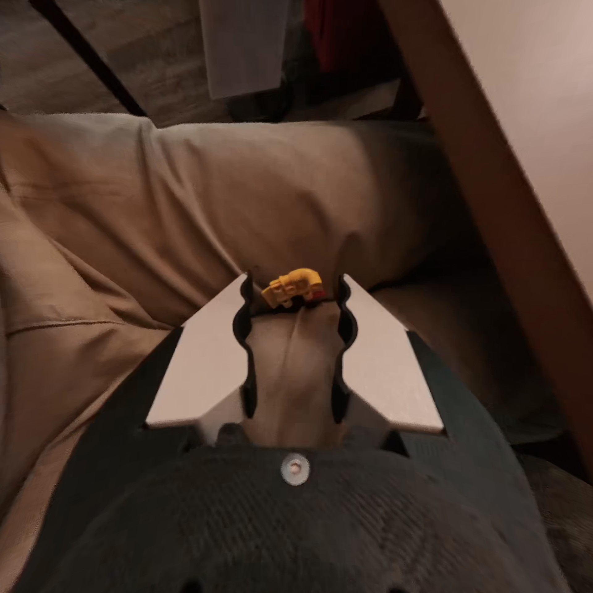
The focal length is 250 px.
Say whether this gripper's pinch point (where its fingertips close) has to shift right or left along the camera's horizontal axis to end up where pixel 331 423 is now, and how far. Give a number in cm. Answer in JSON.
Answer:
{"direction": "right", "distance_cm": 2.0}

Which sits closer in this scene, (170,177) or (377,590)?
(377,590)

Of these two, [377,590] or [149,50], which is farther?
[149,50]

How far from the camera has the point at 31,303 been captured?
0.122 m

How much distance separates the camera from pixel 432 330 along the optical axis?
0.526 feet

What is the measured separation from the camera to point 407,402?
0.067 metres

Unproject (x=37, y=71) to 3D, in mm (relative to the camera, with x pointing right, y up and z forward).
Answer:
(-1076, 933, 1033)

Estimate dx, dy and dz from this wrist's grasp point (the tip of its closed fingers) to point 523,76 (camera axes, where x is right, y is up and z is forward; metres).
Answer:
(0.085, 0.068, -0.059)

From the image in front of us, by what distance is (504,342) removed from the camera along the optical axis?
0.156 m

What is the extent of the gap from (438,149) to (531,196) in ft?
0.347

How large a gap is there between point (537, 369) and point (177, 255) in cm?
24.0

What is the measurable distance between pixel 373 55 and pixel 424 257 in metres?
1.095

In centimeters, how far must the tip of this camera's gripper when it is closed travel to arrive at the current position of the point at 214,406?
10.0

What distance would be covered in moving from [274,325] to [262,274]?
0.119 ft

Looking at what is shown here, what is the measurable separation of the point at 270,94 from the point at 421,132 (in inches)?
36.80

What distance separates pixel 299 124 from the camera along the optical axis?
0.574 feet

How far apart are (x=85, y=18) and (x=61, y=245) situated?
5.462ft

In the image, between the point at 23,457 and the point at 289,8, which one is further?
the point at 289,8

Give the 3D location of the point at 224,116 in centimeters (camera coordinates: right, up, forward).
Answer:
(-26.6, 66.7, 92.1)

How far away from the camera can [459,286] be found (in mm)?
179

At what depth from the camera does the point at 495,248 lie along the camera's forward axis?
0.350ft

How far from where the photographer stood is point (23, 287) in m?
0.122

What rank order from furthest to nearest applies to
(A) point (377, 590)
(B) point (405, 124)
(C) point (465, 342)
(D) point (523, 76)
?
(B) point (405, 124), (C) point (465, 342), (D) point (523, 76), (A) point (377, 590)

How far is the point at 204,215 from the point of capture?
160mm

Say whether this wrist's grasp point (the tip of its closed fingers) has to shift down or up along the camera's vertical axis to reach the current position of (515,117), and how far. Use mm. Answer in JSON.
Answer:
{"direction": "up", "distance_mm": 52}

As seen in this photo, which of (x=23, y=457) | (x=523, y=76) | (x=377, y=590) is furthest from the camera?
(x=23, y=457)

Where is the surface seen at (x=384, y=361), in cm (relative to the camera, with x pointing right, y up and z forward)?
(2.8, -2.0, 7.9)
